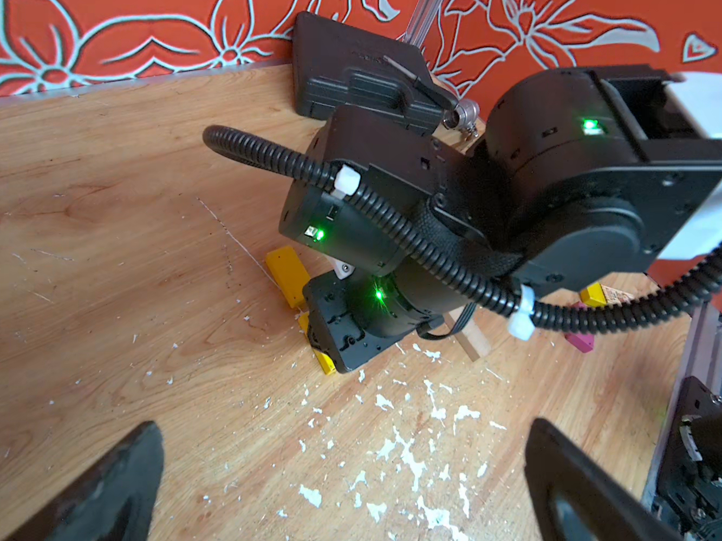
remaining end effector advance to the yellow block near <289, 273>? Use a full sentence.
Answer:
The gripper's remaining advance to be level with the yellow block near <289, 273> is 25.8 centimeters.
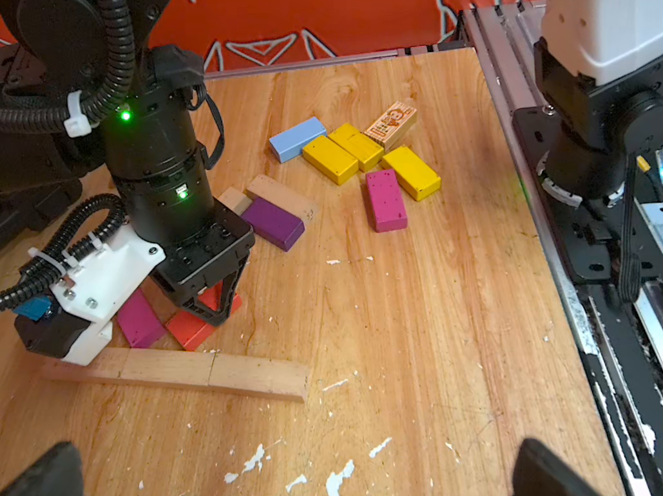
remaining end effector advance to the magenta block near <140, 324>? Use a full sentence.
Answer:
The gripper's remaining advance to be level with the magenta block near <140, 324> is 23.4 centimeters.
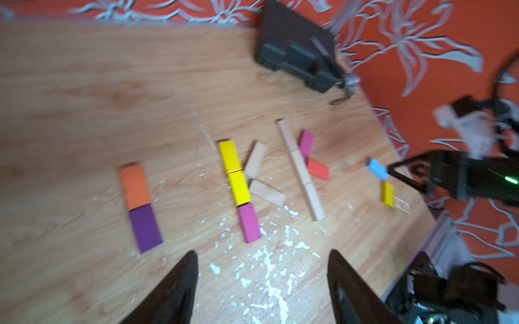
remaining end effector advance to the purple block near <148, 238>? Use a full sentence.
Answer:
The gripper's remaining advance to be level with the purple block near <148, 238> is 12.3 centimeters.
